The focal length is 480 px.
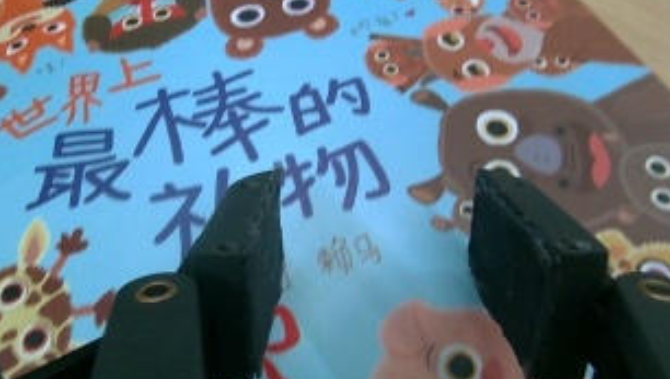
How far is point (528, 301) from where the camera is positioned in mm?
73

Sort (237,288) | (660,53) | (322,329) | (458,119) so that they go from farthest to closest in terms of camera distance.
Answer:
(660,53), (458,119), (322,329), (237,288)

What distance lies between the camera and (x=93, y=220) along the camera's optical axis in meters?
0.13

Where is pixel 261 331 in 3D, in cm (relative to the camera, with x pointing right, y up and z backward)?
(-1.2, -2.3, -7.6)

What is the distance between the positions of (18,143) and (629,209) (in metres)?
0.17

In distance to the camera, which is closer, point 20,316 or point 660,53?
point 20,316

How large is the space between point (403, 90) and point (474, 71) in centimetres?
2.3

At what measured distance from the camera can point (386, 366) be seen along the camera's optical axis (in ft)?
0.34

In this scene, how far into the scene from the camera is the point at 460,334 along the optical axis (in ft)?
0.34

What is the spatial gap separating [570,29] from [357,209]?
3.73 inches

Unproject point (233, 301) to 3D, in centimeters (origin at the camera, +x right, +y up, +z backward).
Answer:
(-1.5, -1.6, -7.0)

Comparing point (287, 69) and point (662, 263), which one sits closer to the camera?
point (662, 263)

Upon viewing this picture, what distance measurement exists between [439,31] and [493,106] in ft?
0.12

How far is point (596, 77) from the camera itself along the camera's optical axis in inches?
5.51

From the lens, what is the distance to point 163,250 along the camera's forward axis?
0.12 meters

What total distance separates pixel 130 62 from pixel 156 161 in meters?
0.04

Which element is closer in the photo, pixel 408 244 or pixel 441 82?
pixel 408 244

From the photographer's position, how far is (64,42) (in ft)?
0.54

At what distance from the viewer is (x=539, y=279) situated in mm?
70

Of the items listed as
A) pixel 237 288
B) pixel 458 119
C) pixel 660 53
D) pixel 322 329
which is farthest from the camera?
pixel 660 53

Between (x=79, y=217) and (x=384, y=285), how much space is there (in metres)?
0.08

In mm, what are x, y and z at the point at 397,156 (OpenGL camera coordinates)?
(17, 9, -130)

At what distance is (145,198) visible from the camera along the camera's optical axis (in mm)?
129
